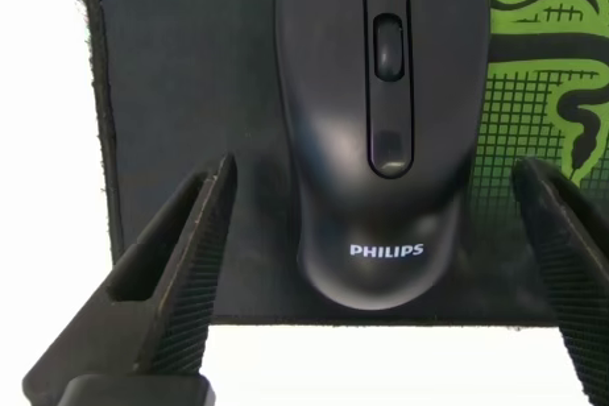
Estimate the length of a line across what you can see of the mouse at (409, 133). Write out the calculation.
Actual size ≈ 4.9 cm
Edges: (287, 138), (477, 131)
Apparent size = sqrt((477 - 287)^2 + (138 - 131)^2) = 190 px
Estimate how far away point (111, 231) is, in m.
0.147
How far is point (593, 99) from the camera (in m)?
0.142
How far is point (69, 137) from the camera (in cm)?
13.8
